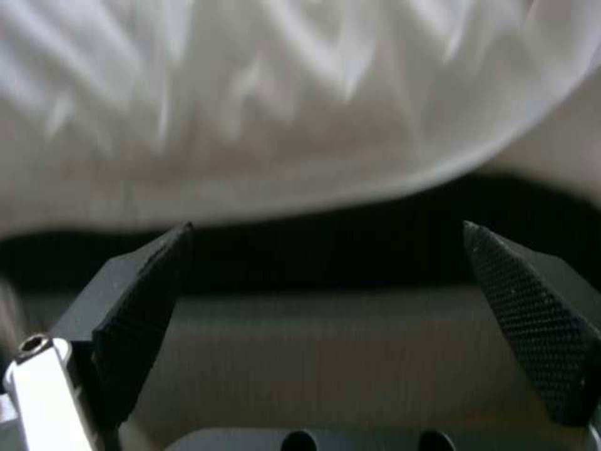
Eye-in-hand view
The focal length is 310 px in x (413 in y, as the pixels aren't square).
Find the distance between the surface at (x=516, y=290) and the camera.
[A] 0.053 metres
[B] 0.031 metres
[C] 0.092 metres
[C]

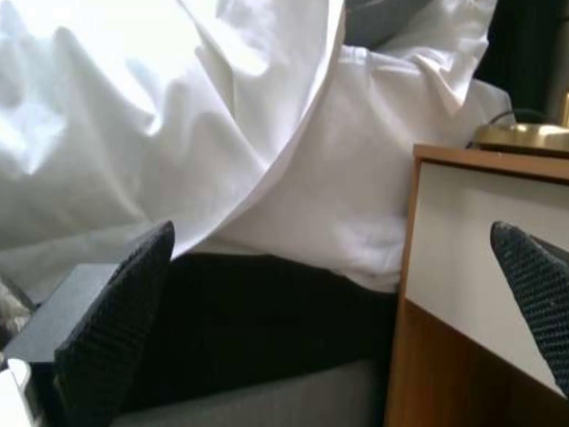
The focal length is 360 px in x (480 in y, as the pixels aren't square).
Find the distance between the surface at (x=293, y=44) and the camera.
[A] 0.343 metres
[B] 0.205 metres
[A]

